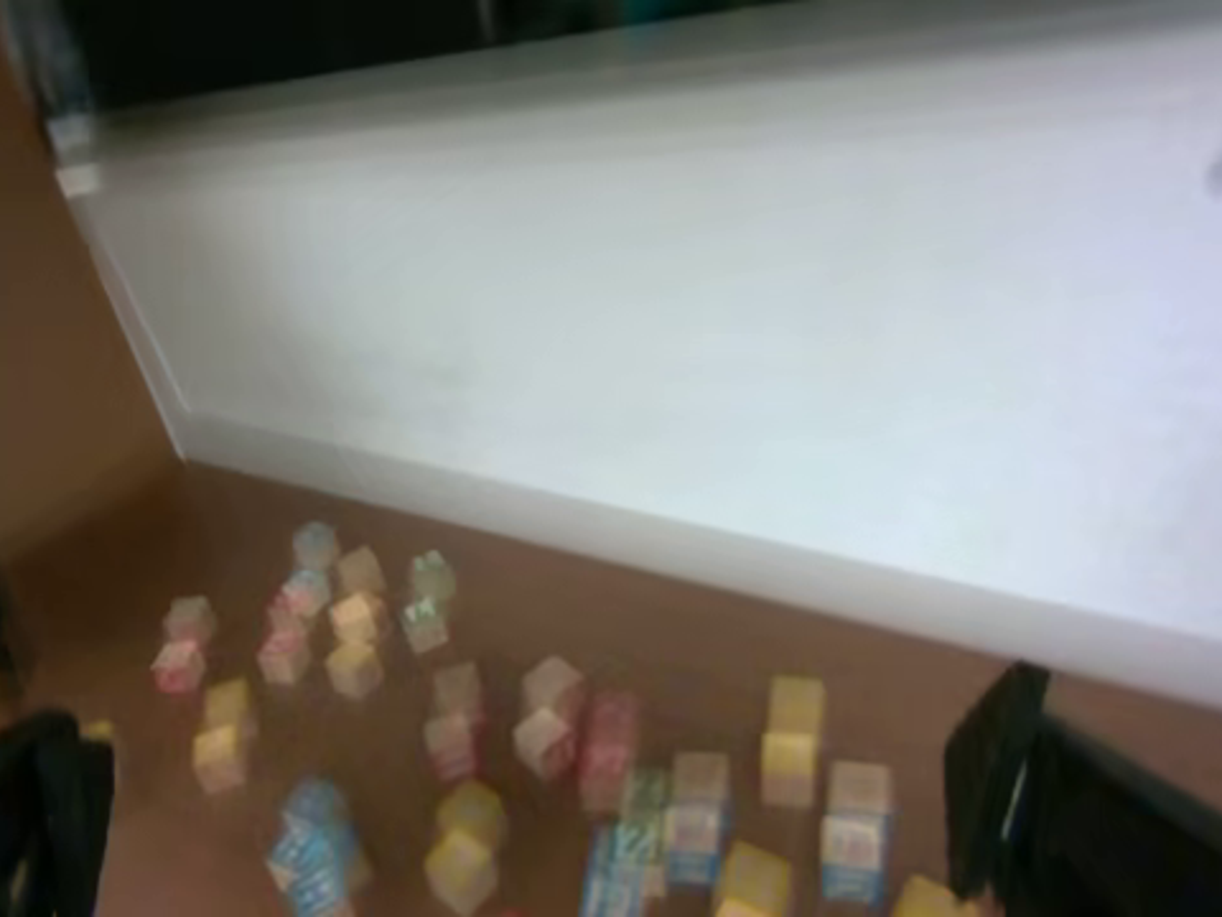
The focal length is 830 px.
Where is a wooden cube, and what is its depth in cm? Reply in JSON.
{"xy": [352, 663], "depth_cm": 66.2}
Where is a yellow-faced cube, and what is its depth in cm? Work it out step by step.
Position in the image: (472, 813)
Edges: (444, 800), (506, 823)
Apparent span = sqrt((506 - 444)^2 + (823 - 800)^2) = 66 px
True span: about 4.5 cm
Distance = focal length * true span / apparent span = 830 * 4.5 / 66 = 56.6 cm
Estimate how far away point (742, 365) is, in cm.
60.7
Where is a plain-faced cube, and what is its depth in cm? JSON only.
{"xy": [176, 666], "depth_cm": 71.6}
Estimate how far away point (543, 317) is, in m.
0.691
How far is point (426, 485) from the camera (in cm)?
88.4
